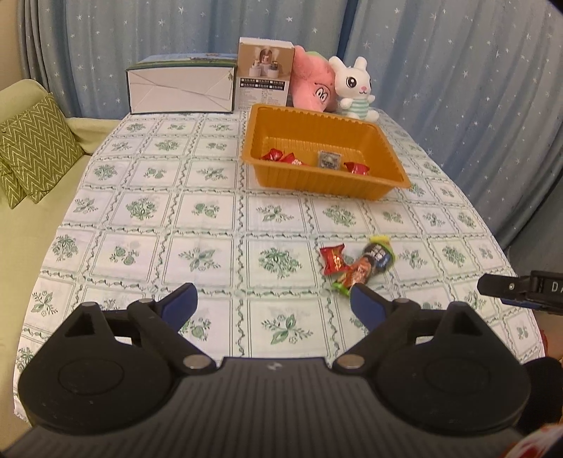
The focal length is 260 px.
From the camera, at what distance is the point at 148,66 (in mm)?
491

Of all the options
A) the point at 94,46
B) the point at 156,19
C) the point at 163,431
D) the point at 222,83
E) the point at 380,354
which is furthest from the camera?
the point at 94,46

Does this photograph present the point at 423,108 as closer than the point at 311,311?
No

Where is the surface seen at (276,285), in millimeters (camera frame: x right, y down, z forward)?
(3, 73, 299)

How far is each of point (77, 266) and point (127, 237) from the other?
0.08 m

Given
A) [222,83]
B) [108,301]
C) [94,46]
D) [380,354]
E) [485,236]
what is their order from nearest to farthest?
[380,354], [108,301], [485,236], [222,83], [94,46]

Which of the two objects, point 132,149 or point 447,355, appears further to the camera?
point 132,149

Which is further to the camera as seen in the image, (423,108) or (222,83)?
(423,108)

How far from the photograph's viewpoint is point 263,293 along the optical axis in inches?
11.41

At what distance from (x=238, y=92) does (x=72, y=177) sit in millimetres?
816

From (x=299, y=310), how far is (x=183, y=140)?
1.293 feet

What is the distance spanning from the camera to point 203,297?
27.5cm

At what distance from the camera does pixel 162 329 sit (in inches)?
2.87

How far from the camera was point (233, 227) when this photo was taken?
1.154ft

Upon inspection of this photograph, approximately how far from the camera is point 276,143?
1.670 feet

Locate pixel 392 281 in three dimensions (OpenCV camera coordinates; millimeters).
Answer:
(158, 79, 319)

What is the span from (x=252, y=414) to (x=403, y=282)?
1.090 feet

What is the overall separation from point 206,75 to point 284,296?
51.1 centimetres

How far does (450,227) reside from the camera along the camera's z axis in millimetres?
415

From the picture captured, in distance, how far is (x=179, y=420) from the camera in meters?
0.04

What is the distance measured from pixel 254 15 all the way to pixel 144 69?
0.44 metres

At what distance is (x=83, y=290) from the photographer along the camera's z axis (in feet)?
0.81

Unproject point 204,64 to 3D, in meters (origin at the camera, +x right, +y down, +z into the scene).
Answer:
(-0.161, -0.364, 0.510)
